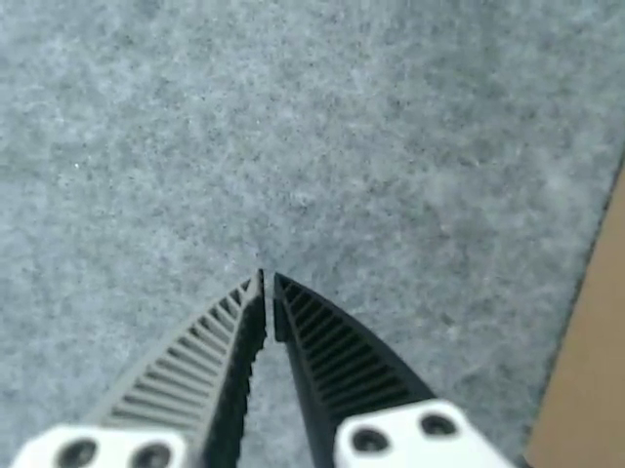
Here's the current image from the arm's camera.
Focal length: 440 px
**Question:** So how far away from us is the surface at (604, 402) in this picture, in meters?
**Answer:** 0.114

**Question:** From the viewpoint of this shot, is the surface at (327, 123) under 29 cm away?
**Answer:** Yep

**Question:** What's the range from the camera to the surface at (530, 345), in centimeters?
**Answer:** 14.1

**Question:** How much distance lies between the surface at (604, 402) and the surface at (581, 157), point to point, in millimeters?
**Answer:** 73

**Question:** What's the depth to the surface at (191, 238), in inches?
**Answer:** 5.1

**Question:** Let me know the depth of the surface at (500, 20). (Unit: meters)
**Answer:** 0.134

